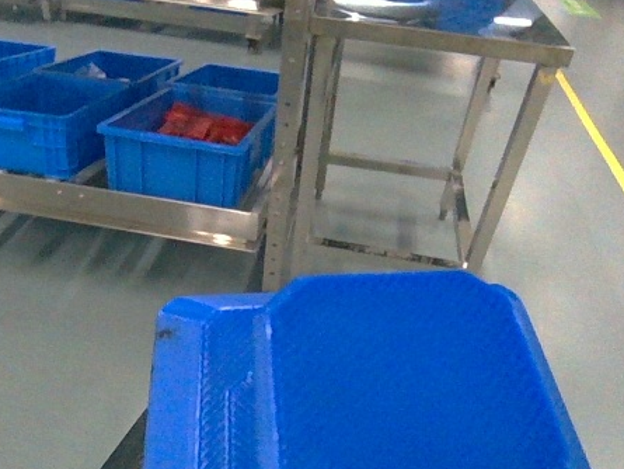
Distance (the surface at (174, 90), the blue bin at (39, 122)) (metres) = 0.47
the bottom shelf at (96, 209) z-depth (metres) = 1.36
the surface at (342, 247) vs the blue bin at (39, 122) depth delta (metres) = 0.22
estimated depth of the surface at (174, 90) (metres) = 1.70
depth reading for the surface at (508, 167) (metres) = 1.36
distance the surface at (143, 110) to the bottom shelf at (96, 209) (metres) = 0.32
